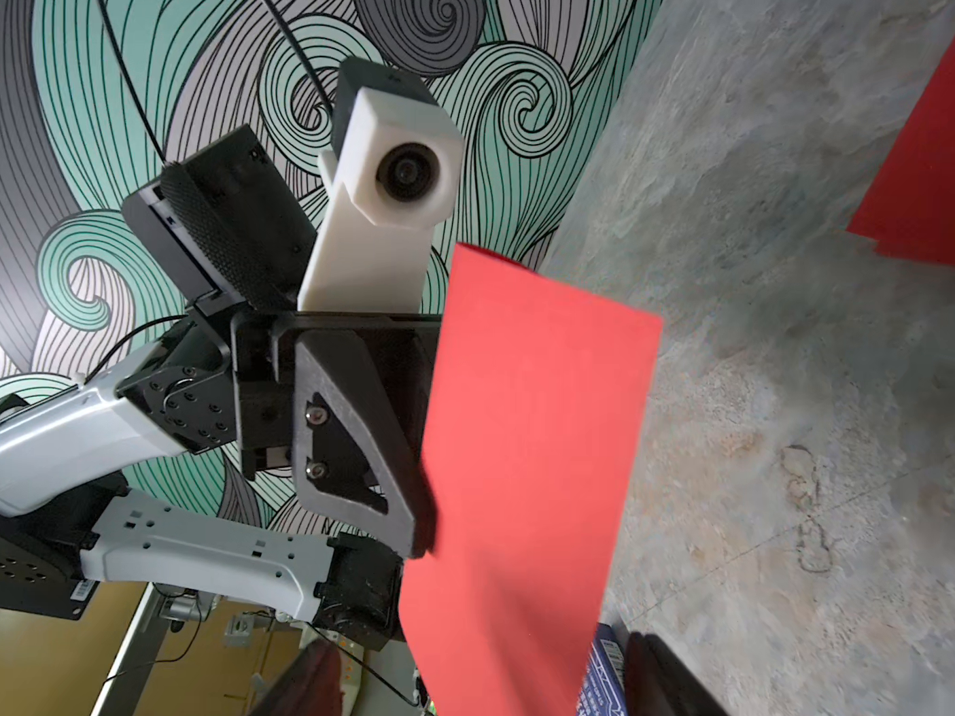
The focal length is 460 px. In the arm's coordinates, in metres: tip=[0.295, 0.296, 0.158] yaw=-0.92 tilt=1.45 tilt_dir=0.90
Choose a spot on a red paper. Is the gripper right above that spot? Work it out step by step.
Red paper: pixel (545, 358)
Going straight down, the gripper lands at: (541, 677)
Gap right in the picture ~ 0.050 m
Gap up in the picture ~ 0.033 m
Picture right, in the arm's axes = (cos(yaw), sin(yaw)) = (cos(-0.92), sin(-0.92)) = (0.606, -0.796)
Picture up, in the arm's axes = (-sin(yaw), cos(yaw)) = (0.796, 0.606)
Move = gap right * picture right + gap up * picture up = 0.050 * (0.606, -0.796) + 0.033 * (0.796, 0.606) = (0.057, -0.020) m
New position = tip + move = (0.295, 0.296) + (0.057, -0.020) = (0.352, 0.276) m
Distance to move = sqrt(0.057**2 + (-0.020)**2) = 0.060 m
Lined up (within 0.02 m)? 0.060 >= 0.02, so no
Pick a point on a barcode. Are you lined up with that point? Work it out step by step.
Barcode: pixel (608, 644)
Going straight down, the gripper lands at: (541, 677)
Gap right in the picture ~ -0.128 m, ignoring height (the point only appears right of the landing spot because of the viewpoint)
Gap up in the picture ~ 0.076 m
Picture right, in the arm's axes = (cos(yaw), sin(yaw)) = (cos(-0.92), sin(-0.92)) = (0.606, -0.796)
Picture up, in the arm's axes = (-sin(yaw), cos(yaw)) = (0.796, 0.606)
Move = gap right * picture right + gap up * picture up = -0.128 * (0.606, -0.796) + 0.076 * (0.796, 0.606) = (-0.017, 0.148) m
New position = tip + move = (0.295, 0.296) + (-0.017, 0.148) = (0.278, 0.444) m
Distance to move = sqrt((-0.017)**2 + 0.148**2) = 0.149 m
Lined up (within 0.02 m)? 0.149 >= 0.02, so no
